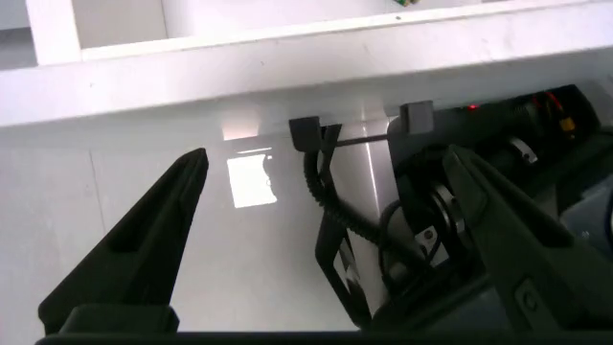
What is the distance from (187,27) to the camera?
26.3 cm

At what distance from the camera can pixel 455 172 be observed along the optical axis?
11.8 cm

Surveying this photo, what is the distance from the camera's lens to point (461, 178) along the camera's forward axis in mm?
114
